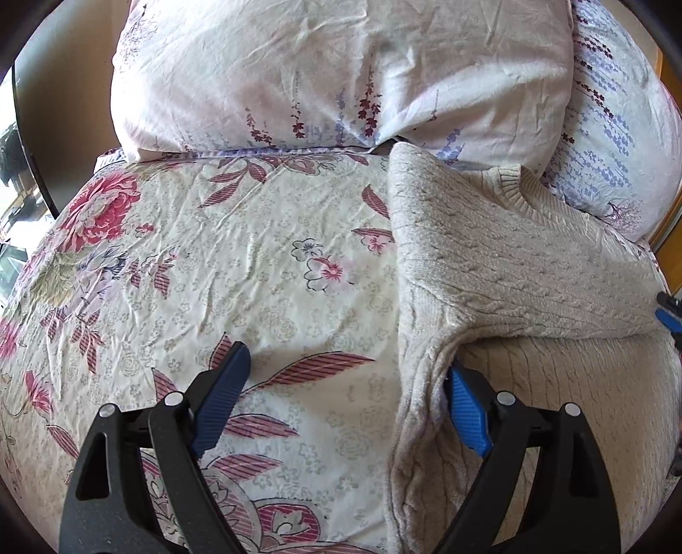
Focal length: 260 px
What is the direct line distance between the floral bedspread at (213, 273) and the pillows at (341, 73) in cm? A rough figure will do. My estimate is 17 cm.
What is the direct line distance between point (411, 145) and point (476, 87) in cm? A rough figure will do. My estimate is 8 cm.
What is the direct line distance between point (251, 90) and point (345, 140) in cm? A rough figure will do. My estimate is 10 cm.
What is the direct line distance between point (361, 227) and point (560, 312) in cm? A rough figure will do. My estimate is 15 cm.
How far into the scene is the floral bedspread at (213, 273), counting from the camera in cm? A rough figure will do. Maybe 14 cm.
